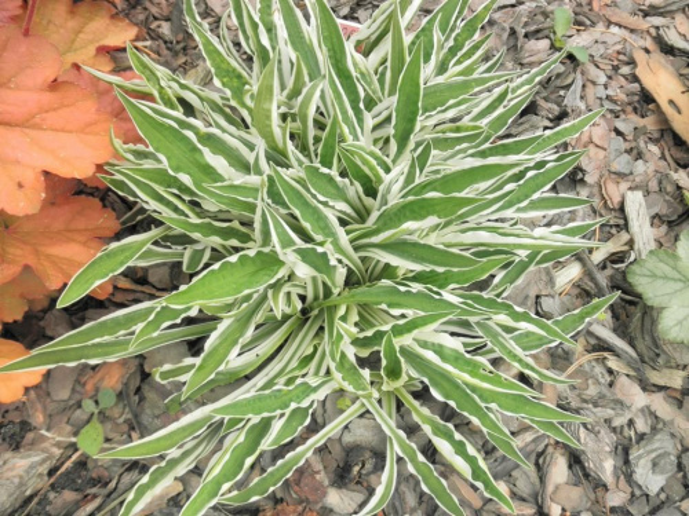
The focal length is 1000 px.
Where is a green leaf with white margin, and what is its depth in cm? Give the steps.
Location: (403, 299)
Edge pixels: (314, 303), (485, 313)
Size in pixels = sqrt((485 - 314)^2 + (313 - 303)^2) = 171 px
Actual size: about 11.5 cm
Depth = focal length * actual size / size in pixels = 1000 * 11.5 / 171 = 67.3 cm
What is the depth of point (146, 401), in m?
0.777
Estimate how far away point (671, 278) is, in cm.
82.2
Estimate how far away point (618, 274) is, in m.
0.866
